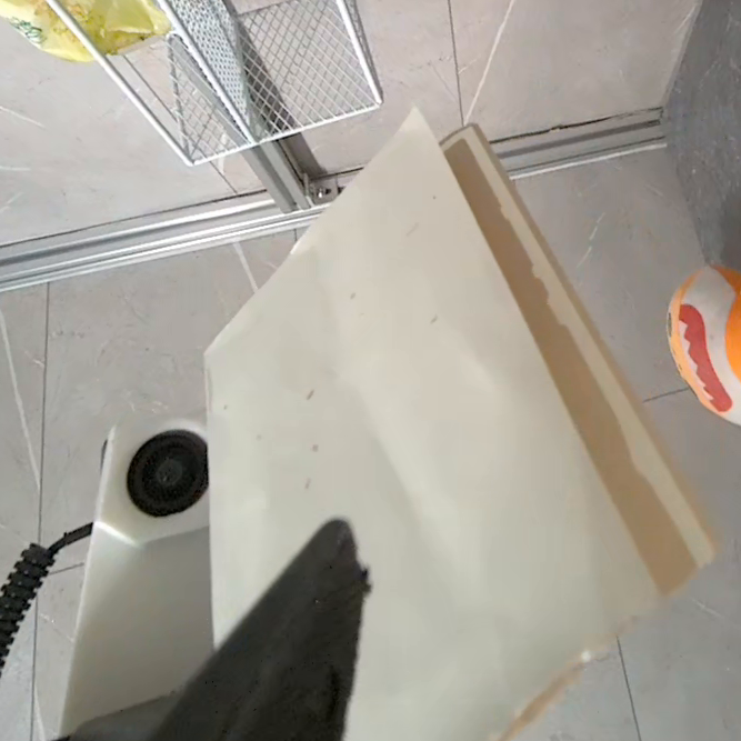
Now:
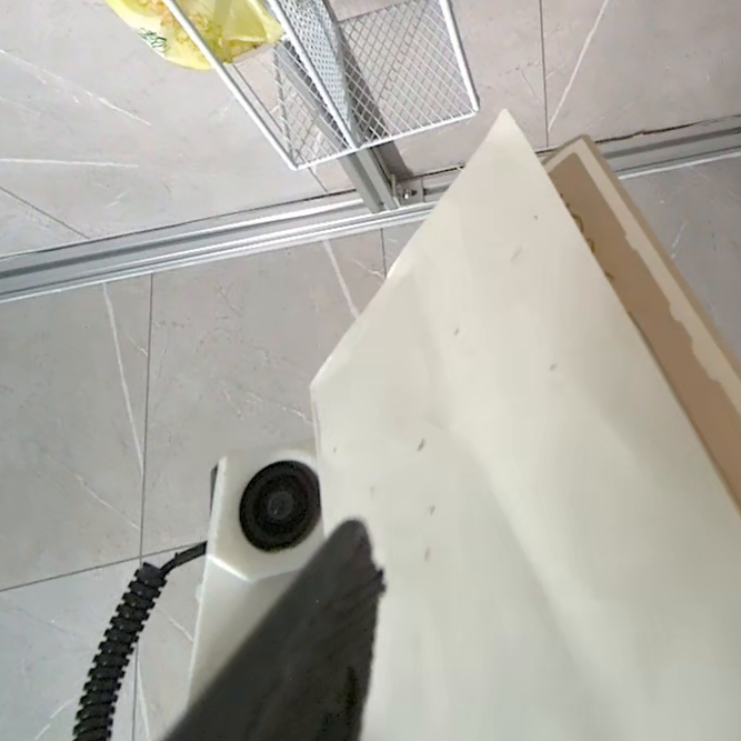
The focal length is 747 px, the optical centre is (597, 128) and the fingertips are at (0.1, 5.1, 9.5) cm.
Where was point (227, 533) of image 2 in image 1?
[114, 501]
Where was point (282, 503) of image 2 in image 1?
[171, 471]
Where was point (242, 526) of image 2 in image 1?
[130, 493]
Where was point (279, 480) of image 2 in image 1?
[167, 449]
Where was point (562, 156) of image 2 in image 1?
[455, 139]
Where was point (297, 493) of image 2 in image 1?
[186, 461]
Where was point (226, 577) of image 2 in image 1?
[112, 542]
